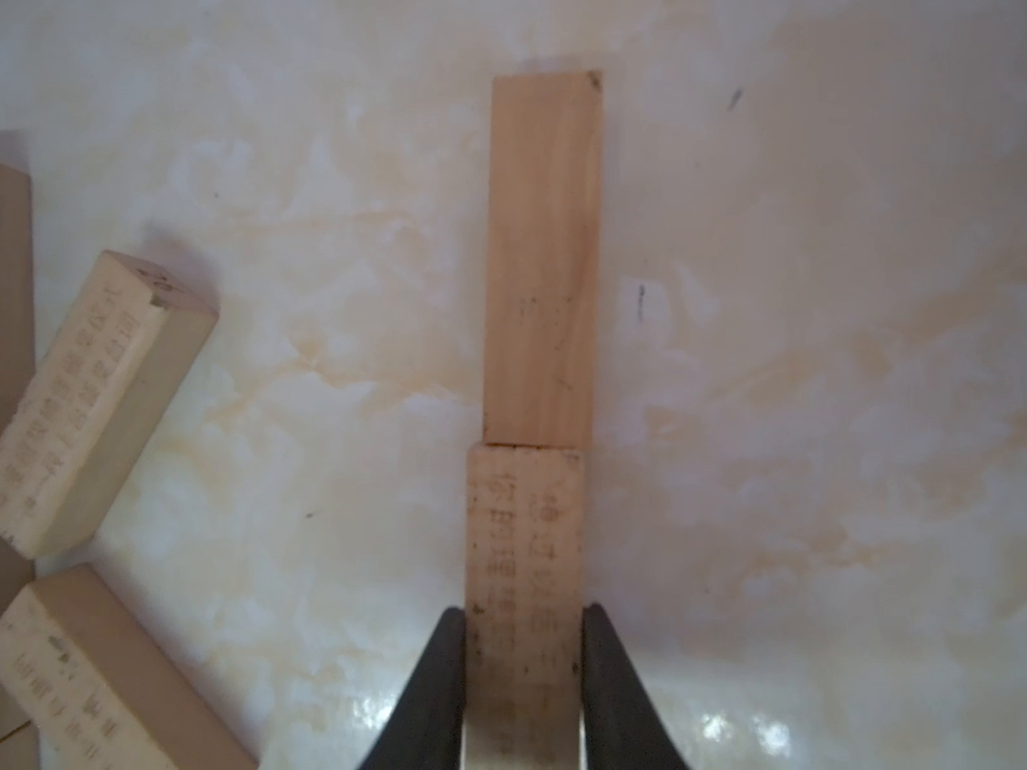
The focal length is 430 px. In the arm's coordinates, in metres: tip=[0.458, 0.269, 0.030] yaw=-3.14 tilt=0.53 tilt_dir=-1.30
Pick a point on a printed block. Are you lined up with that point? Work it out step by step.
Printed block: at (524, 534)
Going straight down, the gripper lands at: (517, 632)
Gap right in the image ≈ 0.003 m
Gap up in the image ≈ 0.022 m
Image right, in the arm's axes = (cos(yaw), sin(yaw)) = (cos(-3.14), sin(-3.14)) = (-1.000, -0.002)
Image up, in the arm's axes = (-sin(yaw), cos(yaw)) = (0.002, -1.000)
Move = gap right × image right + gap up × image up = 0.003 × (-1.000, -0.002) + 0.022 × (0.002, -1.000) = (-0.003, -0.022) m
Goal = tip + move = (0.458, 0.269) + (-0.003, -0.022) = (0.455, 0.247) m
Length of the move = √((-0.003)² + (-0.022)²) = 0.022 m
Lined up (within 0.02 m)? 0.022 ≥ 0.02, so no
